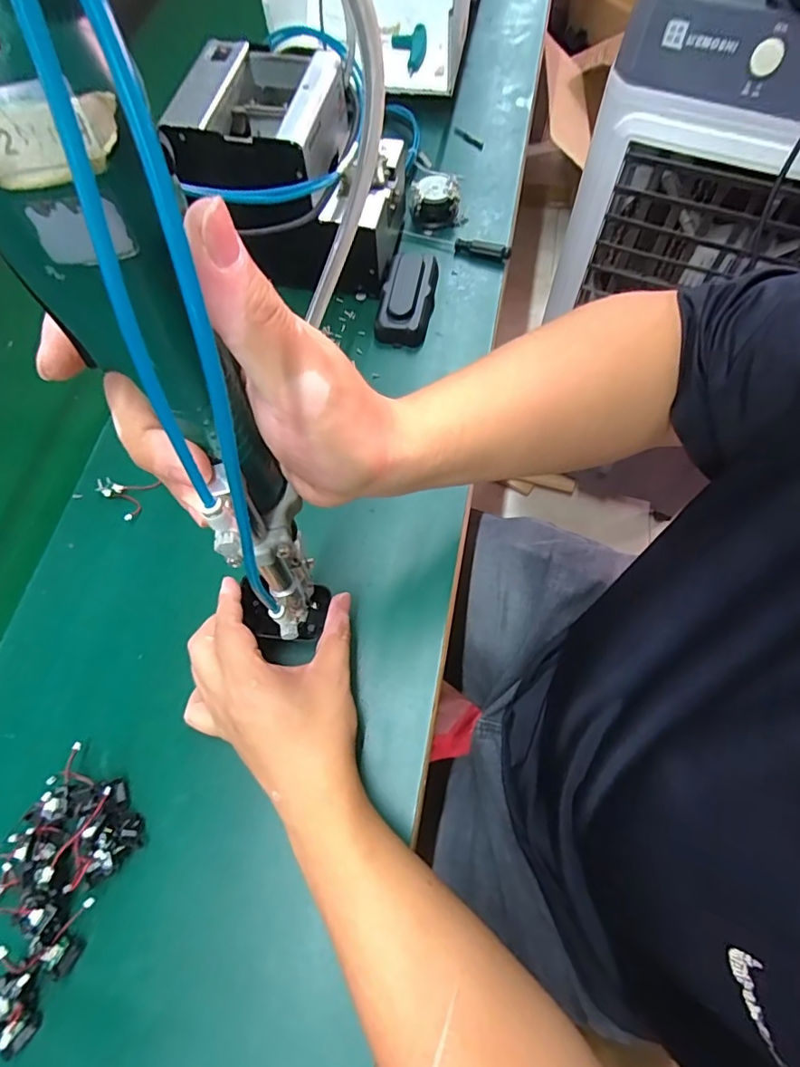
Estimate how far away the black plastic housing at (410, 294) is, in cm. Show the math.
Endpoints: (417, 251), (396, 347)
Actual size ≈ 9.8 cm
Size in pixels = √((417 − 396)² + (347 − 251)²) = 98 px
Focal length ≈ 510 px
Depth = focal length × actual size / size in pixels = 510 × 9.8 / 98 = 51.0 cm
